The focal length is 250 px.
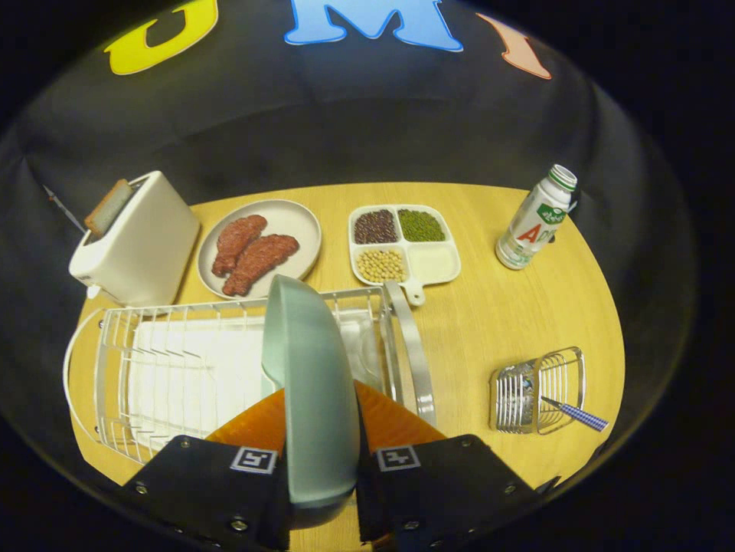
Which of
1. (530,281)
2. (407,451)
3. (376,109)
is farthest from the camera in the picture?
(376,109)

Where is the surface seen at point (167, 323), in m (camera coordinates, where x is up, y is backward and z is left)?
(-0.076, -0.269, 0.283)

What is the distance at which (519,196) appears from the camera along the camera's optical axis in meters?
0.492

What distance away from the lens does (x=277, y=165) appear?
1.594ft

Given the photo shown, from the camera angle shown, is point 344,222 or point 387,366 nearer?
point 387,366

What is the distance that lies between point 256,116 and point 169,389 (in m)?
0.565

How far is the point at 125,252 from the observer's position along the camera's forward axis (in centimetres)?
19.6

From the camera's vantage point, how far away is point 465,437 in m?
0.067

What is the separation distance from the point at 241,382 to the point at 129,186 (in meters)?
0.382

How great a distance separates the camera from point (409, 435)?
78 millimetres

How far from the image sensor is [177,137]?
1.104ft

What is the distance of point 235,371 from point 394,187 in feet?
1.501

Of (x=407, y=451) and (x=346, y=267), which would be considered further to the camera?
(x=346, y=267)

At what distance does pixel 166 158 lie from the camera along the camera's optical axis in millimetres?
367

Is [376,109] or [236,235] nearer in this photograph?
[236,235]

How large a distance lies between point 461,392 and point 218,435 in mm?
272

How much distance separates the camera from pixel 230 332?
276 millimetres

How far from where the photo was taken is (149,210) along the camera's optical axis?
0.241 m

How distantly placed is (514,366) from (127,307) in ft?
1.704

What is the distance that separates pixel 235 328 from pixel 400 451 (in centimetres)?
28.0

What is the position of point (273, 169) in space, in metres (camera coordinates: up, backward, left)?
(0.281, -0.492, 0.201)

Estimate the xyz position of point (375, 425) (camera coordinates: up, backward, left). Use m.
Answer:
(-0.069, -0.086, -0.006)

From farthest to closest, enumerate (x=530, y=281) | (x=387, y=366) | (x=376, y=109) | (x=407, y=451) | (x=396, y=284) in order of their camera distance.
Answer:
1. (x=376, y=109)
2. (x=530, y=281)
3. (x=387, y=366)
4. (x=396, y=284)
5. (x=407, y=451)
